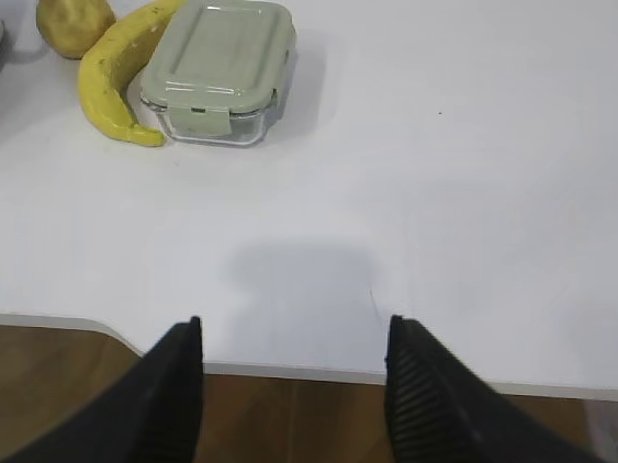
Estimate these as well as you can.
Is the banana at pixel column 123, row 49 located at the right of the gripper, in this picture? no
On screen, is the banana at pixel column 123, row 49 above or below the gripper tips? above
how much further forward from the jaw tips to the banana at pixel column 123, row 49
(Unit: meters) 0.399
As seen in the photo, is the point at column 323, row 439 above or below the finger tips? below
